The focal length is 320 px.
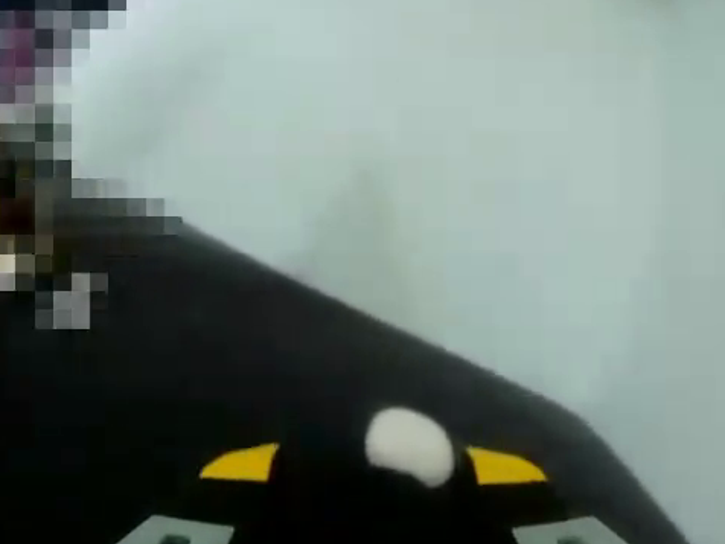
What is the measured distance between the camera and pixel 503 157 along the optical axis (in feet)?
1.694

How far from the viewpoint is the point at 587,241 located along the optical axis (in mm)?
478

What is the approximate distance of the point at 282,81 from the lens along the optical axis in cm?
62.5

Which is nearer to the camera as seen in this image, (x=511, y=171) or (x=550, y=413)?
(x=550, y=413)

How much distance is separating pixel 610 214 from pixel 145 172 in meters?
1.118

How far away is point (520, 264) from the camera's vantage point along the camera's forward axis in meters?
0.515

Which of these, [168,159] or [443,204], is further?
[168,159]

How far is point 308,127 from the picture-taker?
61.0cm

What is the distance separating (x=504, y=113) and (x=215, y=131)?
25.02 inches

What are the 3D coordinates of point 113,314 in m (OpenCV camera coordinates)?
(-0.178, 0.025, 0.178)

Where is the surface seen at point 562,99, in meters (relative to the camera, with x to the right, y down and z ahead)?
(0.384, -0.352, 0.478)

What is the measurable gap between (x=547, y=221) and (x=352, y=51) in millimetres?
531

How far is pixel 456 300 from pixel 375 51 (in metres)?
0.545

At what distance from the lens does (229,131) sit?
659 millimetres

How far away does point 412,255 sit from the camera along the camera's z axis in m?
0.565

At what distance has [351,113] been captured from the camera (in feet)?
1.928

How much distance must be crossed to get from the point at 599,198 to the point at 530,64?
305mm

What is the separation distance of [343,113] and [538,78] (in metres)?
0.403

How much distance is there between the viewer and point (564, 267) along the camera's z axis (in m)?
0.493

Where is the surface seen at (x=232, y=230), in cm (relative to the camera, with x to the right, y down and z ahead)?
(-28.3, -9.4, 65.9)

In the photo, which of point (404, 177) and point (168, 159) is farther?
point (168, 159)

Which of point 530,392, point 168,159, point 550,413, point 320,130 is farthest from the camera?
point 168,159

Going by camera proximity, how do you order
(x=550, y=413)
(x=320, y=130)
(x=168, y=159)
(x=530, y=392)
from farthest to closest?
(x=168, y=159)
(x=320, y=130)
(x=530, y=392)
(x=550, y=413)
